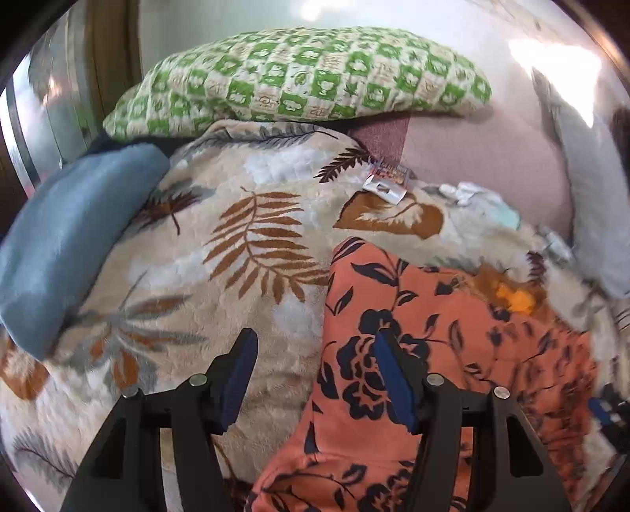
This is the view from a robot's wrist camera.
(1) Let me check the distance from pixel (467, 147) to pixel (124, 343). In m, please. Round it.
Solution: 0.57
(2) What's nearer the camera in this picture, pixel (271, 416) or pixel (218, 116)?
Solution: pixel (271, 416)
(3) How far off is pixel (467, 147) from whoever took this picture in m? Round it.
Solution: 0.34
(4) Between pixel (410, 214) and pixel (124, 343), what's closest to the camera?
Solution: pixel (124, 343)
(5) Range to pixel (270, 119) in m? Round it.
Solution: 0.32
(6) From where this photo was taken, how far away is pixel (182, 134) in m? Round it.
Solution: 0.31
